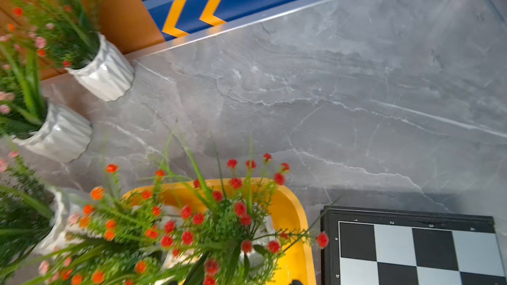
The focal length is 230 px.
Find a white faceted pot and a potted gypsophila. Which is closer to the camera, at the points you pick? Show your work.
White faceted pot: pixel (106, 76), depth: about 42.0 cm
Potted gypsophila: pixel (59, 15), depth: about 33.7 cm
Compare the depths: 33.7 < 42.0
Closer to the camera: potted gypsophila
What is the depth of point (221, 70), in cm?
42.7
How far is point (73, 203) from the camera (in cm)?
33.4
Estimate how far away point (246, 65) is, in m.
0.418
